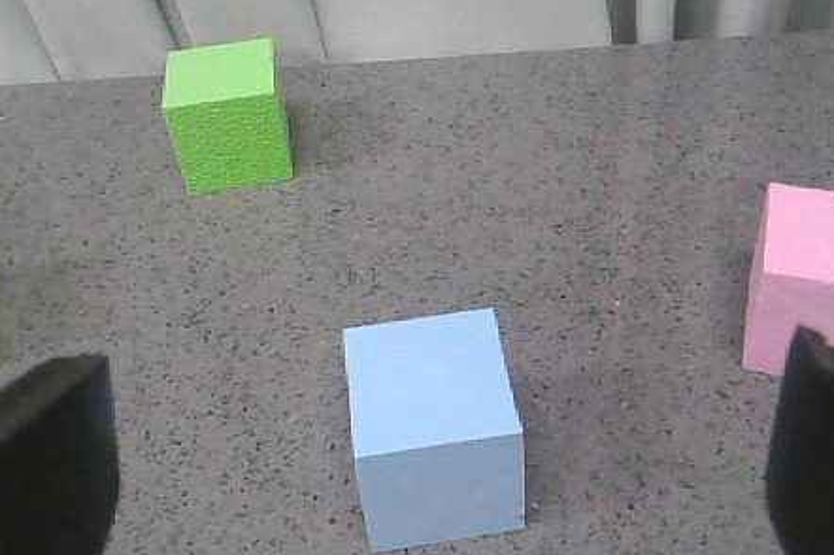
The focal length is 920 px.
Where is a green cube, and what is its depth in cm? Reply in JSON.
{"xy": [221, 104], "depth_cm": 49.6}
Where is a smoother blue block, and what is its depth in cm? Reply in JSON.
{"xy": [440, 459], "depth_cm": 32.0}
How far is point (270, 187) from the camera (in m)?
0.53
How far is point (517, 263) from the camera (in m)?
0.47
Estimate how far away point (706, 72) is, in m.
0.59
